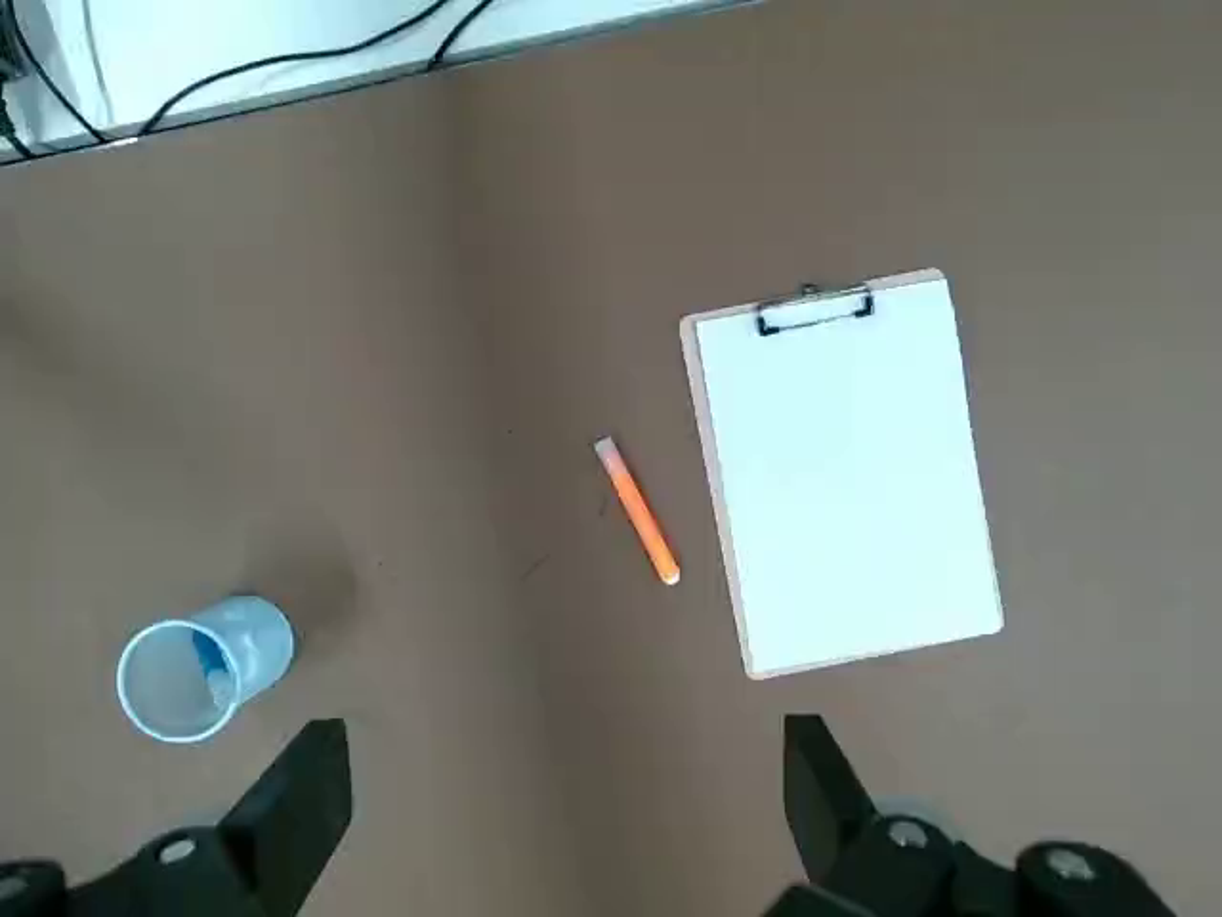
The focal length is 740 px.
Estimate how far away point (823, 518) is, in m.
0.613
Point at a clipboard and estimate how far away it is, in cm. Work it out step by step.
Pixel: (841, 480)
Edges: (811, 295), (880, 653)
Size in the image = √((880 − 811)² + (653 − 295)²) = 365 px
True size ≈ 30.3 cm
Distance from the camera = focal length × true size / size in the image = 740 × 30.3 / 365 = 61.4 cm
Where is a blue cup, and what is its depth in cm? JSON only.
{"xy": [254, 644], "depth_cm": 56.6}
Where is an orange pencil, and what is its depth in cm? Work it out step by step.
Pixel: (638, 511)
Edges: (601, 440), (675, 583)
Size in the image = √((675 − 601)² + (583 − 440)²) = 161 px
True size ≈ 13.3 cm
Distance from the camera = focal length × true size / size in the image = 740 × 13.3 / 161 = 61.1 cm
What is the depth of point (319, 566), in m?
0.622
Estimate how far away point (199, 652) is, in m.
0.584
